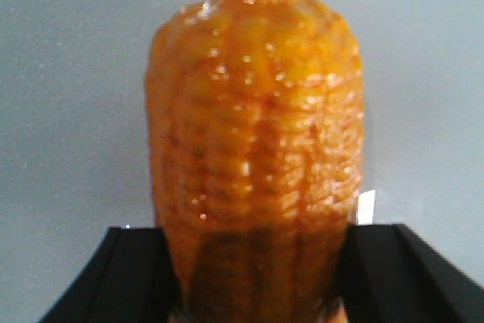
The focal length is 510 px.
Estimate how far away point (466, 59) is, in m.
0.13
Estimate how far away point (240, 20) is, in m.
0.09
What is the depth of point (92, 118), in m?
0.12
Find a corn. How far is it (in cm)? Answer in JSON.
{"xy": [255, 81], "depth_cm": 8.7}
